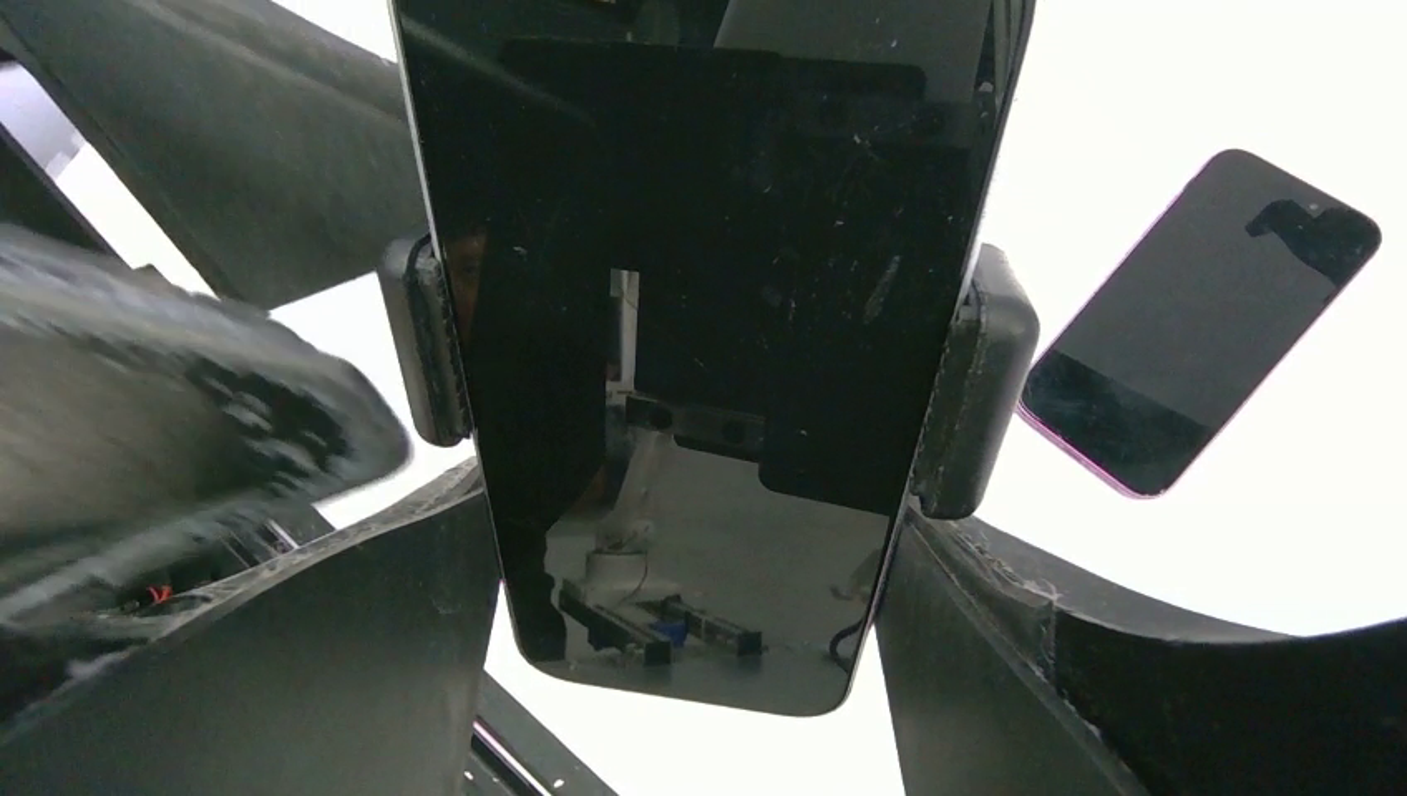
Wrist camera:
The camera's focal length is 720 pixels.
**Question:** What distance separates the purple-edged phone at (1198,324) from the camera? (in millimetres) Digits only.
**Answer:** 291

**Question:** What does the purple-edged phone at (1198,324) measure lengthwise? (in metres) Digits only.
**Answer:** 0.15

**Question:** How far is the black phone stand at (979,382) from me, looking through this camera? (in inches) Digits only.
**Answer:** 4

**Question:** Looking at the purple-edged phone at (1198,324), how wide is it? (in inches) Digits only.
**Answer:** 3

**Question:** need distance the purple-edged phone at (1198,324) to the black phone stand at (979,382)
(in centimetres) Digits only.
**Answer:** 26

